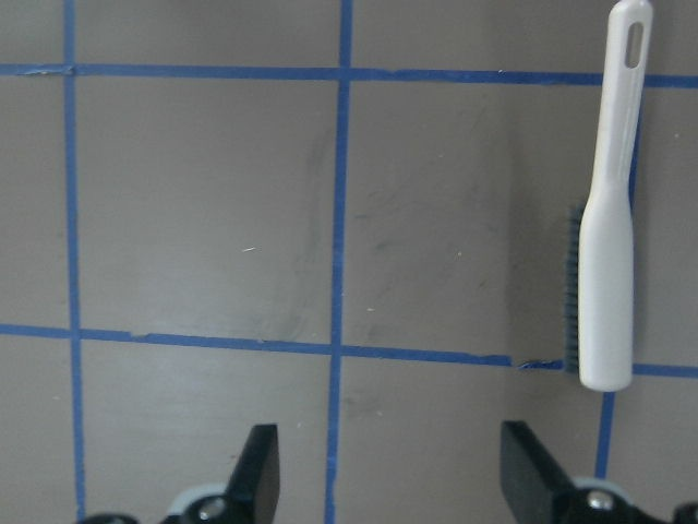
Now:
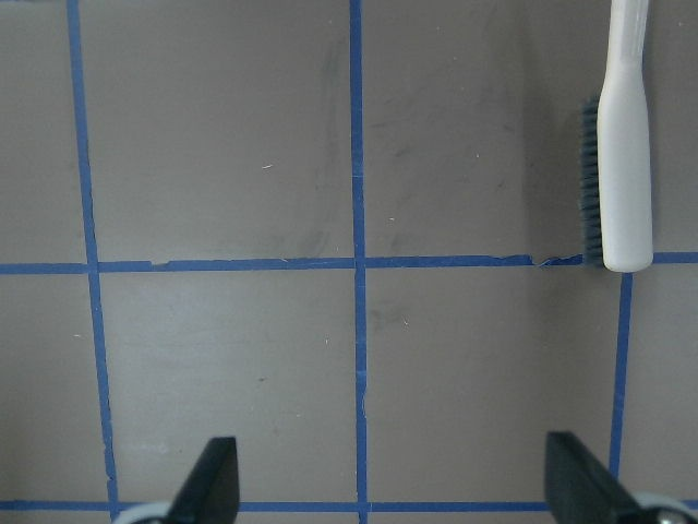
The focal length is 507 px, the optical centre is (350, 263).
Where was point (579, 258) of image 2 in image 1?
[560, 363]
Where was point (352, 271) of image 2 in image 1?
[328, 357]
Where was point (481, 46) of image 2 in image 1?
[469, 145]
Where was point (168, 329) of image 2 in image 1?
[144, 399]
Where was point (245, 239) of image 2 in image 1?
[224, 318]
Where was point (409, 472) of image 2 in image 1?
out of view
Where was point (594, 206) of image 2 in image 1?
[575, 318]
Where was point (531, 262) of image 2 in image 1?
[510, 363]
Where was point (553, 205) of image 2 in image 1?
[535, 308]
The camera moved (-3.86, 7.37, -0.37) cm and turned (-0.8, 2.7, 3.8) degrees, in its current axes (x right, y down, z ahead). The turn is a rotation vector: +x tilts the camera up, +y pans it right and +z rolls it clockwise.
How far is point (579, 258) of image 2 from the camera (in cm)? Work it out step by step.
Match in image 1: (560, 363)
Lens distortion: small
Without the rotation = (560, 363) rotated by (0.8, -2.7, -3.8) degrees = (538, 341)
Shift in y = 341 - 258 = 83 px
Pixels from centre = 341 - 263 = 78 px
Depth = (focal length · move down - pixels from centre · move ahead) / shift = (507 · 7.37 - 78 · (-0.37)) / 83 = (3736.59 - (-28.86)) / 83 = 3765.45 / 83 = 45.4 cm
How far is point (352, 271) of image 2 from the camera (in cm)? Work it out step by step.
Match in image 1: (328, 357)
Lens distortion: small
Without the rotation = (328, 357) rotated by (0.8, -2.7, -3.8) degrees = (310, 352)
Shift in y = 352 - 271 = 81 px
Pixels from centre = 352 - 263 = 89 px
Depth = (focal length · move down - pixels from centre · move ahead) / shift = (507 · 7.37 - 89 · (-0.37)) / 81 = (3736.59 - (-32.93)) / 81 = 3769.52 / 81 = 46.5 cm
